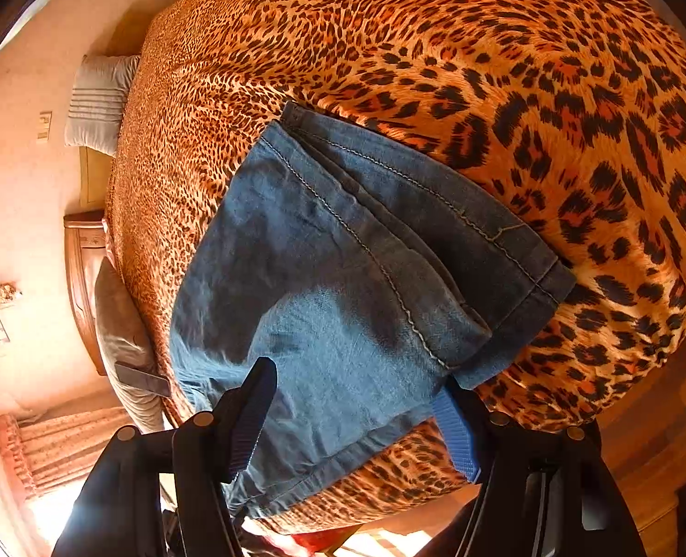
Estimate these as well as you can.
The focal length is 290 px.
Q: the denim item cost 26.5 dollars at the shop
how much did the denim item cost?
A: 26.5 dollars
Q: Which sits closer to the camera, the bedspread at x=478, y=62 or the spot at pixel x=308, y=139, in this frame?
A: The bedspread at x=478, y=62
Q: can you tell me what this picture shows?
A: a gripper with two black jaws is over a folded piece of blue denim clothing on a leopard print bed cover, with cushions and a curtain in the background.
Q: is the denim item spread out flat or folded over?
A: it's folded over on itself.
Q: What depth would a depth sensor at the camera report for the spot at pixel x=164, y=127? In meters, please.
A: About 0.377 meters
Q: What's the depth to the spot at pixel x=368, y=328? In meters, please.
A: About 0.136 meters
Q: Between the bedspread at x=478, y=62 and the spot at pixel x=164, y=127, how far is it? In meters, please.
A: About 0.498 meters
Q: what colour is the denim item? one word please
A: blue
